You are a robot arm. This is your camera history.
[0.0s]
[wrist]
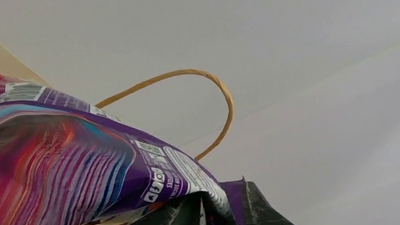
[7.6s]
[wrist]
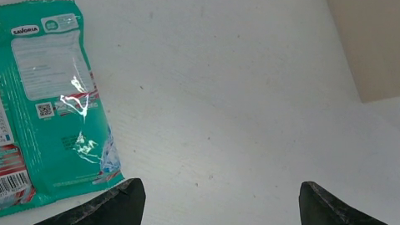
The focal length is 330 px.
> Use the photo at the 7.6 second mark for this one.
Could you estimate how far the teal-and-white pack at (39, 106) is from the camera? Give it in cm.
27.3 cm.
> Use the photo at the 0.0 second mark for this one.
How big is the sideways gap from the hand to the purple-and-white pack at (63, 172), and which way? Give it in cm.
5.0 cm left.
